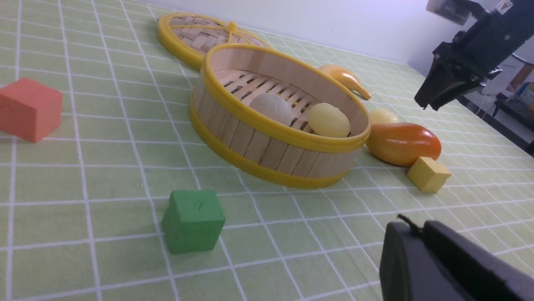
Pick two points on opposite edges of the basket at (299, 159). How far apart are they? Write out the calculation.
True size ≈ 19.5 cm
Edge pixels: (198, 78), (354, 157)
Apparent size = √((354 − 198)² + (157 − 78)²) = 175 px
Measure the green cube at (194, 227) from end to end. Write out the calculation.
True size ≈ 4.6 cm
Edge pixels: (190, 190), (197, 251)
Apparent size = √((197 − 190)² + (251 − 190)²) = 61 px
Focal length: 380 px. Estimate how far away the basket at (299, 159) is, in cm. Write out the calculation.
Depth = focal length × true size / apparent size = 380 × 19.5 / 175 = 42.3 cm
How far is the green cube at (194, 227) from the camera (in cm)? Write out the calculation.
Depth = focal length × true size / apparent size = 380 × 4.6 / 61 = 28.7 cm
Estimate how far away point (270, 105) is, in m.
0.402
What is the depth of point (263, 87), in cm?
52.7
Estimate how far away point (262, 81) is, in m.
0.541
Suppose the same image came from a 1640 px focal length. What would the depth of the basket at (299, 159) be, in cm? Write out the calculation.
Depth = focal length × true size / apparent size = 1640 × 19.5 / 175 = 182.7 cm
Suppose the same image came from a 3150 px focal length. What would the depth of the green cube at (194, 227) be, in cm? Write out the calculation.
Depth = focal length × true size / apparent size = 3150 × 4.6 / 61 = 237.5 cm
